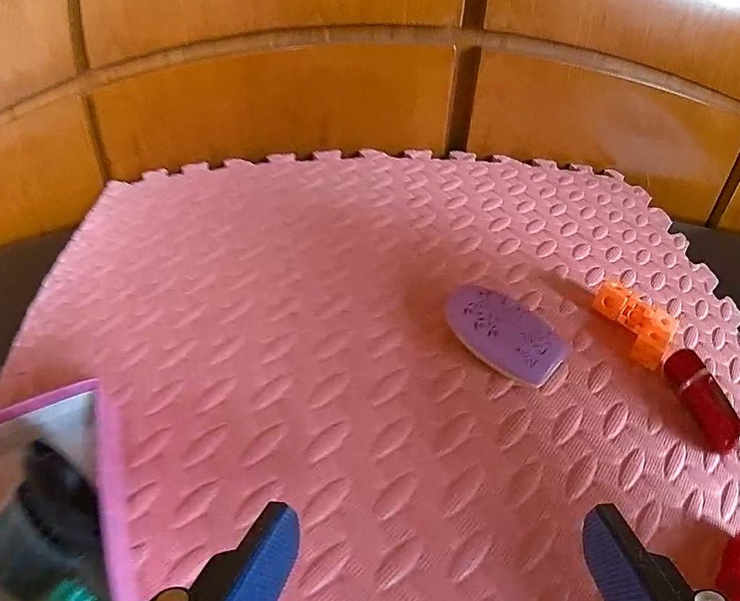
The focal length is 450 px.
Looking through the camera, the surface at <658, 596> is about 56 mm away.
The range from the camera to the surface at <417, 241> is 332 mm.
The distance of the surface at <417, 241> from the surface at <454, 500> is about 196 mm.
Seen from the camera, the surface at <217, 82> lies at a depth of 387 mm.
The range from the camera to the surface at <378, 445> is 210 mm.
